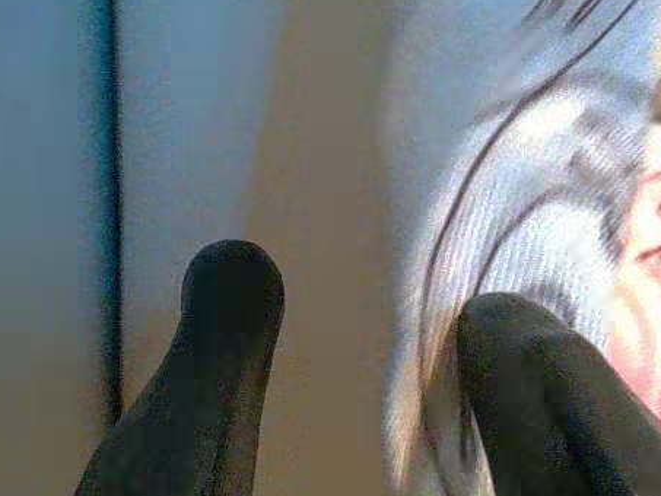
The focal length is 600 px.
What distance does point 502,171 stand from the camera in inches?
4.05

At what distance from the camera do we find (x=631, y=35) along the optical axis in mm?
116

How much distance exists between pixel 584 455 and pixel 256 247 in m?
0.060

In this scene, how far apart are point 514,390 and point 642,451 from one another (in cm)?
1.7

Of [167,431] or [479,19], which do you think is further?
[479,19]

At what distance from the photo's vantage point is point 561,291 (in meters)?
0.108

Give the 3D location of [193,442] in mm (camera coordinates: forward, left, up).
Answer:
(62, 14, -20)

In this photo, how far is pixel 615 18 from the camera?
0.367 ft

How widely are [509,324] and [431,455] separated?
0.028m

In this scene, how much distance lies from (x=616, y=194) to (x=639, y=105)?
0.067 ft

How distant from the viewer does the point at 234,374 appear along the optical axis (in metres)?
0.074

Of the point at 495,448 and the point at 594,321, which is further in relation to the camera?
the point at 594,321

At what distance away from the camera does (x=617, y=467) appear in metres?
0.060

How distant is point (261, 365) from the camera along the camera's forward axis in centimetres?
8.7

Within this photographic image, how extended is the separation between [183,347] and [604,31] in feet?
0.306

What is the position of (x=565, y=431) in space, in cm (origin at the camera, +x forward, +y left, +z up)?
(6.5, -2.6, -2.0)

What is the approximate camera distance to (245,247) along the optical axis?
101 mm

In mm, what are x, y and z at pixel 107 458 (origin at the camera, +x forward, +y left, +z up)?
(62, 23, -22)

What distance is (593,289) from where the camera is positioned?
4.35 inches

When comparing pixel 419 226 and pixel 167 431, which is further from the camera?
pixel 419 226
